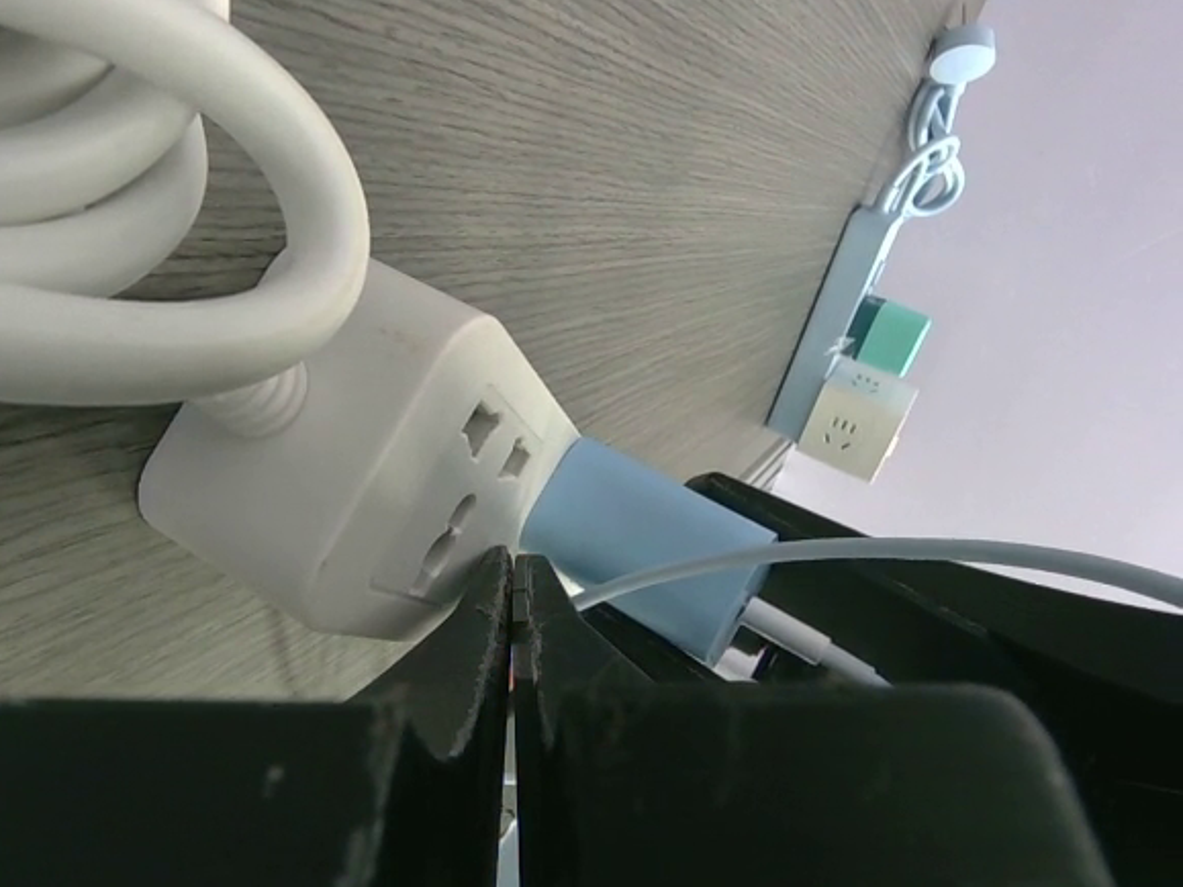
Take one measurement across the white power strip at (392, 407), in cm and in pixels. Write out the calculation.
Real span ≈ 4.5 cm
Opposite edges: (272, 599), (458, 303)
Span in the image = sqrt((458 - 272)^2 + (599 - 303)^2) = 350 px
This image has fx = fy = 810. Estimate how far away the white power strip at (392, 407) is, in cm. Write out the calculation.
Depth = focal length * real span / span in the image = 810 * 4.5 / 350 = 10.4 cm
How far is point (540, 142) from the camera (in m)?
0.156
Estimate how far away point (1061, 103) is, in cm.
64.2
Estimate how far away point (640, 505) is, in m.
0.149
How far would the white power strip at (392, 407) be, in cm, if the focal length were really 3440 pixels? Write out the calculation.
Depth = focal length * real span / span in the image = 3440 * 4.5 / 350 = 44.2 cm
